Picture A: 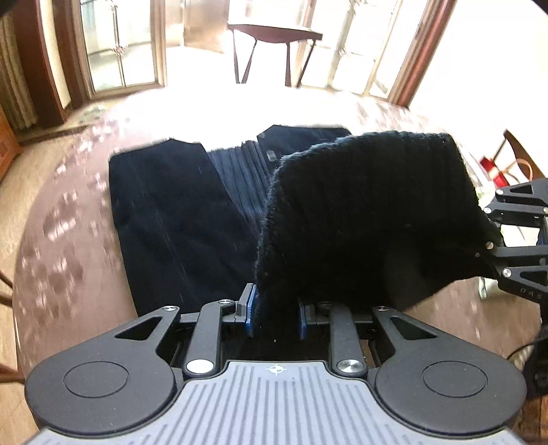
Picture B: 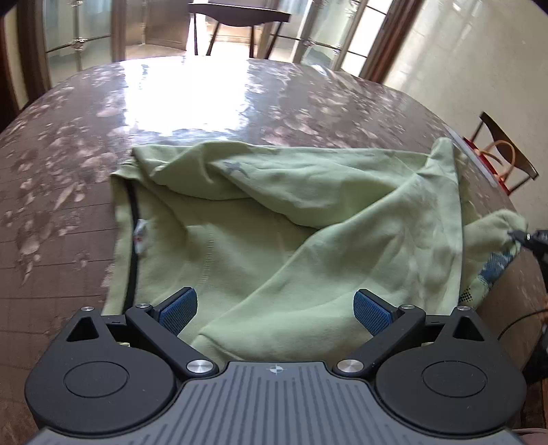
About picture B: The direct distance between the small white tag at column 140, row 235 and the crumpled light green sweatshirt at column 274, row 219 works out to 12.9 cm.
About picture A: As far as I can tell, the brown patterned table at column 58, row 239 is 31.0 cm from the camera.
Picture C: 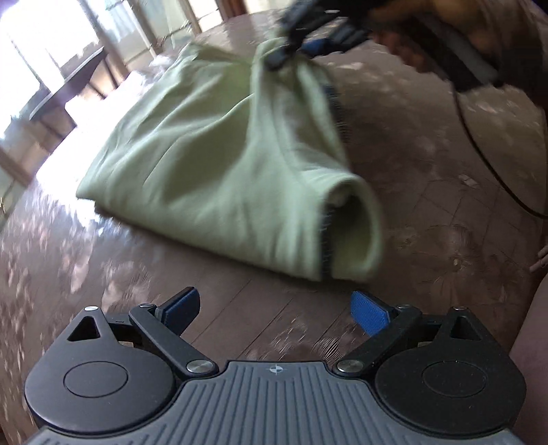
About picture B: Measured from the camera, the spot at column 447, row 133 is 63.6 cm away.
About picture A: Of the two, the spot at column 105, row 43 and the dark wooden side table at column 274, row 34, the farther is the spot at column 105, row 43.
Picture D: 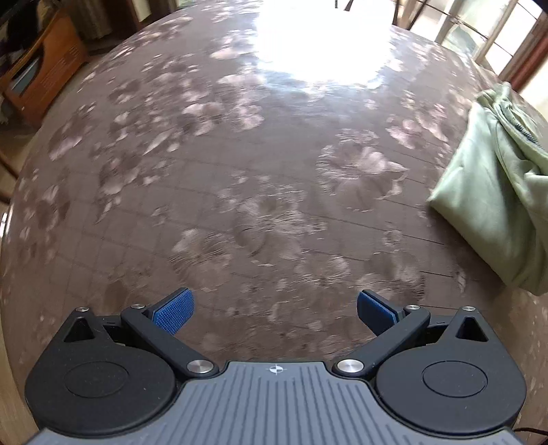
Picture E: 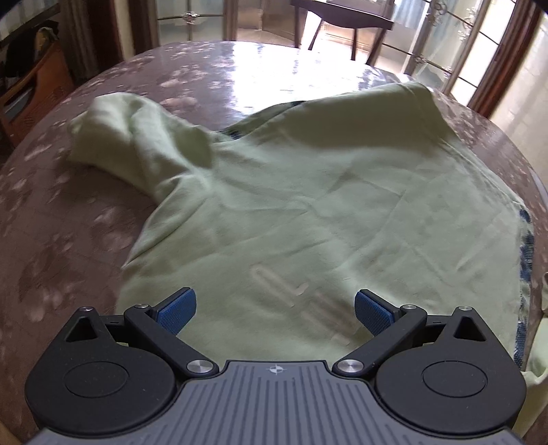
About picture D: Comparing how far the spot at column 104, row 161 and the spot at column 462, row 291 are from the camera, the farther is the spot at column 104, row 161.
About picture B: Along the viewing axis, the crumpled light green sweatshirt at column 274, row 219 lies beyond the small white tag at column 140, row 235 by 4.8 cm.
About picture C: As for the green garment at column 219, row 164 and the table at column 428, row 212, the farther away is the green garment.
